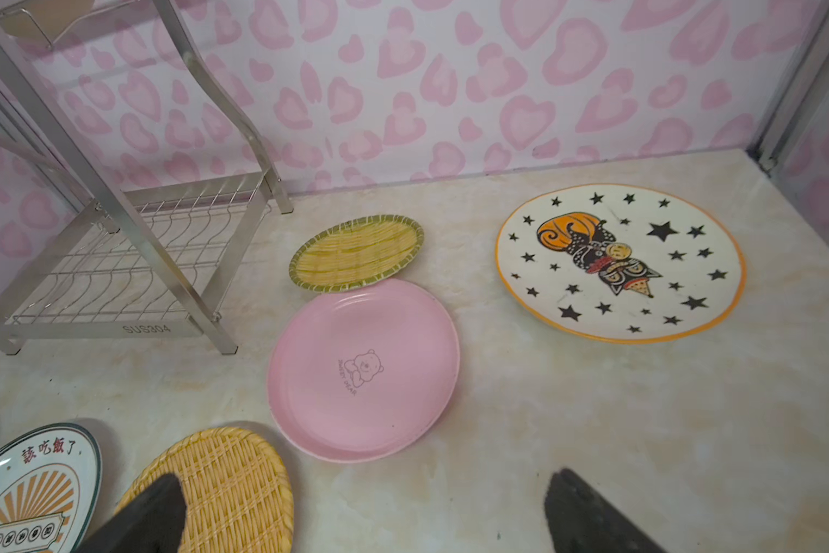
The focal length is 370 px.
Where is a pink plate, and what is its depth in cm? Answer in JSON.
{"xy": [364, 368], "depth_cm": 38.7}
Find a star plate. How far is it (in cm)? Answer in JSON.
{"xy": [621, 262], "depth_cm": 39.1}
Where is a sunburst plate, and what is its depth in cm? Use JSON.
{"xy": [7, 522], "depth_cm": 37.0}
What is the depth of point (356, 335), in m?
0.42
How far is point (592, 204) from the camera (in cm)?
44.6
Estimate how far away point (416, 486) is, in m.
0.31
